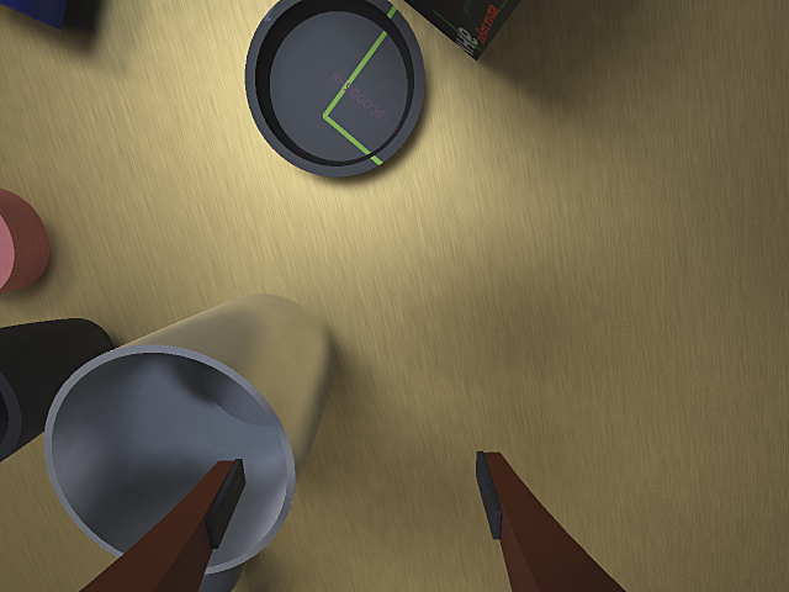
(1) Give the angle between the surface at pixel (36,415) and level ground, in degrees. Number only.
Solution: 88
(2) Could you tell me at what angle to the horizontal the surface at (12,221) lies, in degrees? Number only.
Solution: 89
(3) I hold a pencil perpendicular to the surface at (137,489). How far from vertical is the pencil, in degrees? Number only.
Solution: 88
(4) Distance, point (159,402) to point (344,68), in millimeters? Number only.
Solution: 159
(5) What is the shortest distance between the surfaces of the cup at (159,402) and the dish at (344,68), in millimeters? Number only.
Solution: 58
